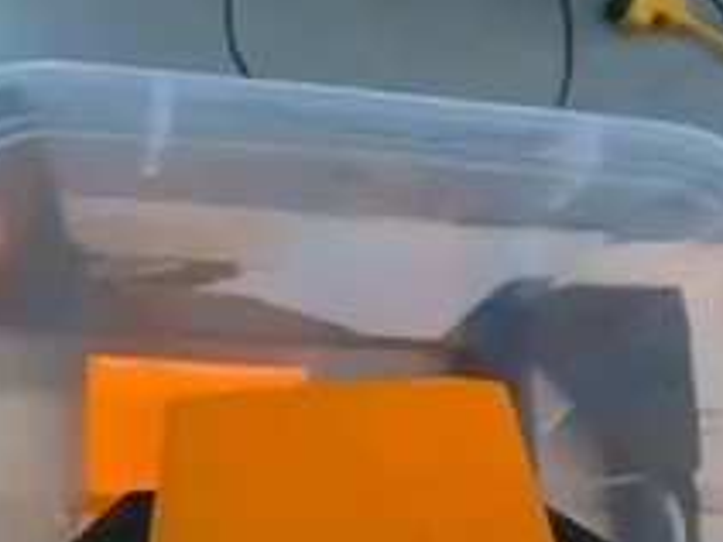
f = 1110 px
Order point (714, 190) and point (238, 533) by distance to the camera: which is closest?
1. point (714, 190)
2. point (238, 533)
2. point (238, 533)
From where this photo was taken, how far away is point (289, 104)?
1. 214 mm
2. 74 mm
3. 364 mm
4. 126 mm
1. 214 mm
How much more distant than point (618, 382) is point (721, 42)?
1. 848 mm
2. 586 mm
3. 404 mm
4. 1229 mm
4. 1229 mm
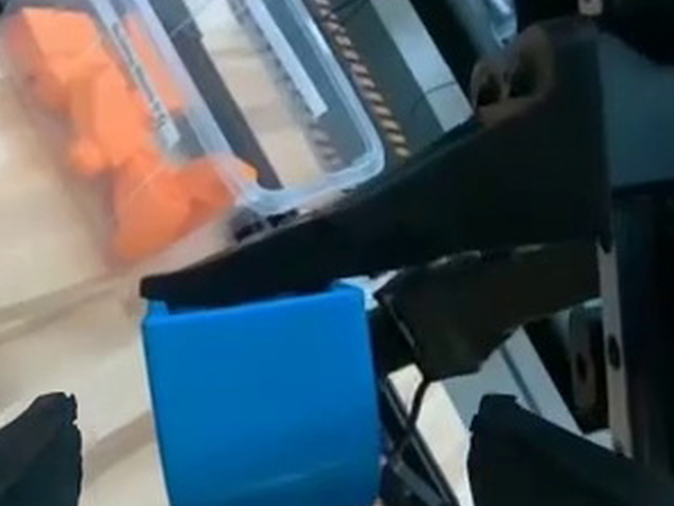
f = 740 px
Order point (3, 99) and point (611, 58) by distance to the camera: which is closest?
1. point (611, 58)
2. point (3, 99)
1. point (611, 58)
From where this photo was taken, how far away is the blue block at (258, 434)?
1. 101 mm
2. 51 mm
1. 101 mm
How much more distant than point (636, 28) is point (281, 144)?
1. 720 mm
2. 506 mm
2. 506 mm
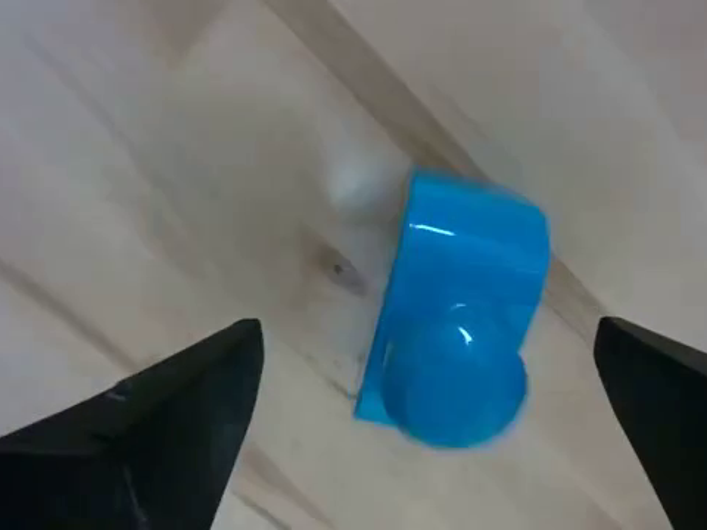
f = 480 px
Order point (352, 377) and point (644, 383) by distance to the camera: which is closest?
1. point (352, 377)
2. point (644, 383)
2. point (644, 383)
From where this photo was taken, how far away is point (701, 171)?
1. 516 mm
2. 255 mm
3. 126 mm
3. 126 mm
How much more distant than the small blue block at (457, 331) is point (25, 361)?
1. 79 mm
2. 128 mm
1. 79 mm
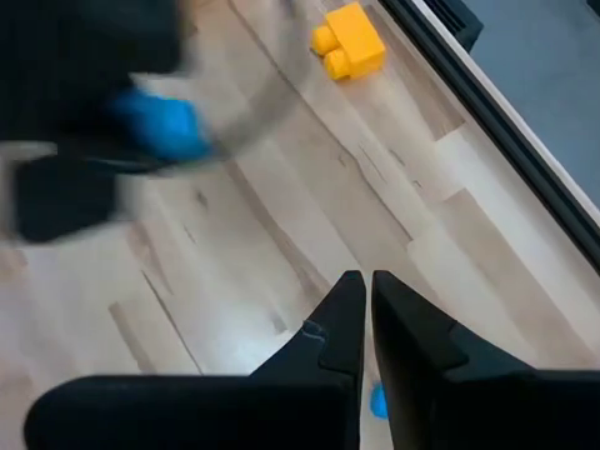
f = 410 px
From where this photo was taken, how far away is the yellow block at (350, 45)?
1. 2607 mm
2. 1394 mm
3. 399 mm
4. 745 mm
3. 399 mm
